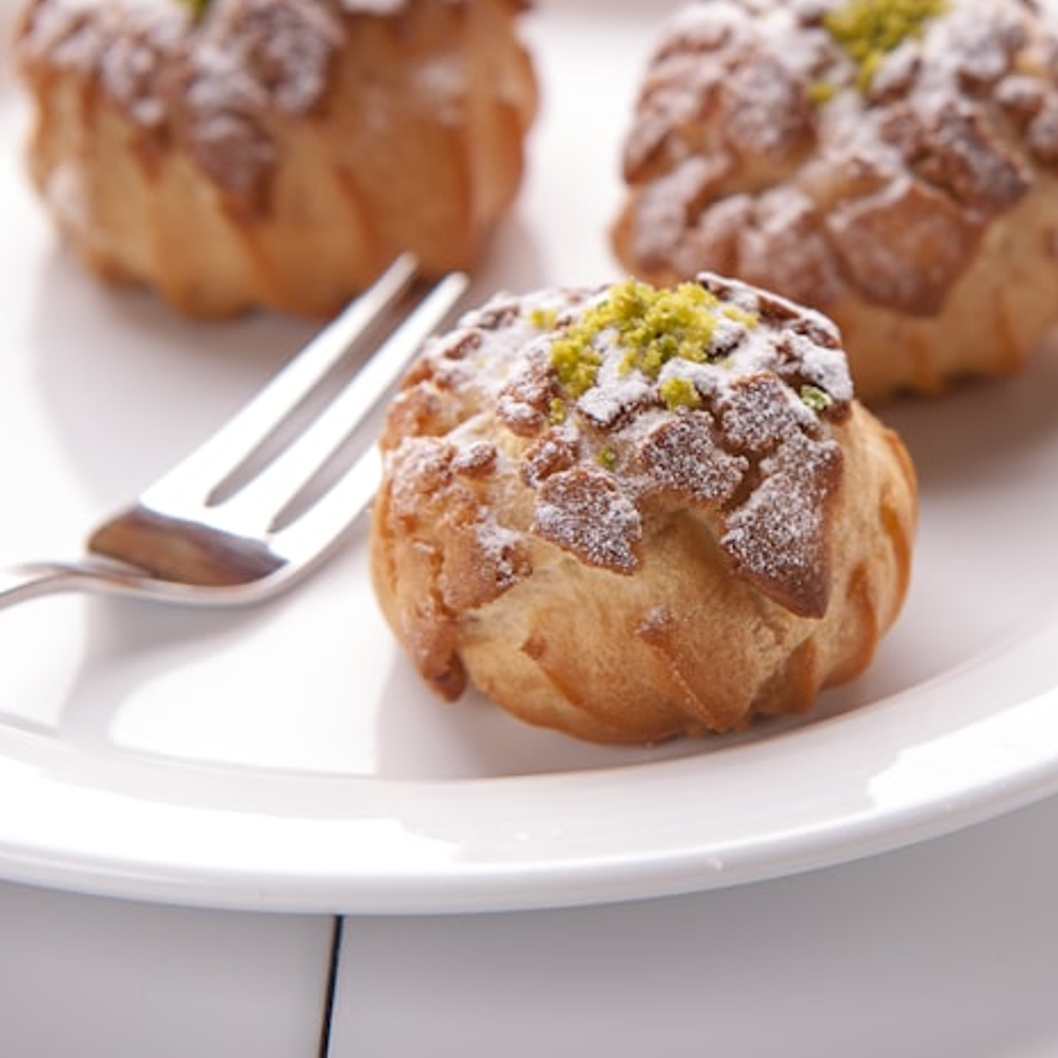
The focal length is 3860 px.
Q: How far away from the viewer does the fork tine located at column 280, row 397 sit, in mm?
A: Approximately 431 mm.
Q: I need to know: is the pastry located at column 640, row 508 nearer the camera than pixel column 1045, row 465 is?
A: Yes.
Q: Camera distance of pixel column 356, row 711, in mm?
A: Approximately 400 mm.
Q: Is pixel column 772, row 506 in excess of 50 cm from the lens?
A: No.
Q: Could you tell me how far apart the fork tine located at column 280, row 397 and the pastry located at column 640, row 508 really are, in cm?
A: Approximately 7.0 cm.
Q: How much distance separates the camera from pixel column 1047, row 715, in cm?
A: Approximately 38.0 cm.
